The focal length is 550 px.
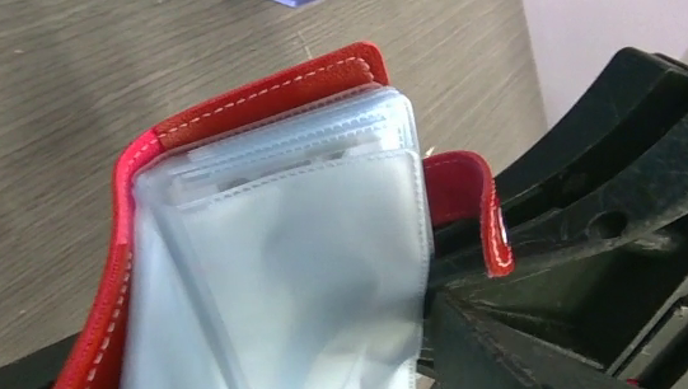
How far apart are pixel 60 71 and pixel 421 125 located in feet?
0.907

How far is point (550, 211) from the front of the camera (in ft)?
0.498

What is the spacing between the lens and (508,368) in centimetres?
9.0

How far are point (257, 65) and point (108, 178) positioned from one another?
10.9cm

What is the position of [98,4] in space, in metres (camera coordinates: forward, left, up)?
(0.225, 0.101, 0.078)

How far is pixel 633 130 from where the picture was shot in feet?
0.519

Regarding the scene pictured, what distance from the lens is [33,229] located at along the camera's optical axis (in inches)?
7.75

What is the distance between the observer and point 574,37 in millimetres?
631

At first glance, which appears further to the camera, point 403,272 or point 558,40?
point 558,40

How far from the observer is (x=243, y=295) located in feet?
0.380

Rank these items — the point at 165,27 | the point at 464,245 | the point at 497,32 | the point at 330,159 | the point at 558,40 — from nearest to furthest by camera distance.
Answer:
the point at 330,159 → the point at 464,245 → the point at 165,27 → the point at 497,32 → the point at 558,40

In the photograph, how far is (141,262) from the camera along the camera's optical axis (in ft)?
0.333

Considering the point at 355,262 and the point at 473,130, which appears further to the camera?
the point at 473,130

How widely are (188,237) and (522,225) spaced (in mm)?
90

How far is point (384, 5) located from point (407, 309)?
30.9 cm

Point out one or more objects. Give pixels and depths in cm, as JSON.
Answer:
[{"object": "pale sleeves", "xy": [307, 257], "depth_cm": 12.1}]

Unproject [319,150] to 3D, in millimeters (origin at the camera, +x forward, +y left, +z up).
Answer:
(116, 5, 9)

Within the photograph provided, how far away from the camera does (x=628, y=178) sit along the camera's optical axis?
0.145 metres
